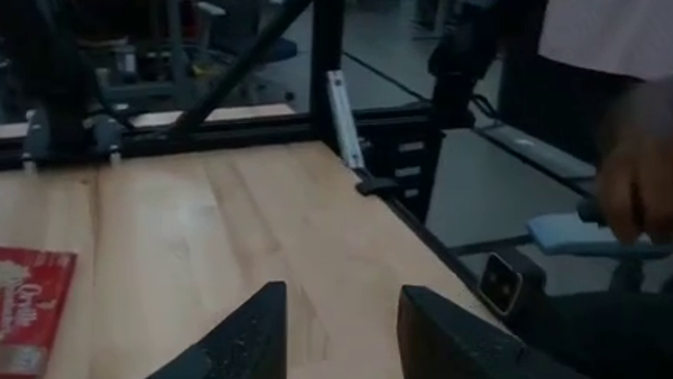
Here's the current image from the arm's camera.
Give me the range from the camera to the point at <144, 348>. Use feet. 1.2 ft
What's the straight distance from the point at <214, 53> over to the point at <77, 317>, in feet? 10.7 ft
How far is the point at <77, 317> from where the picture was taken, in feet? 1.3 ft
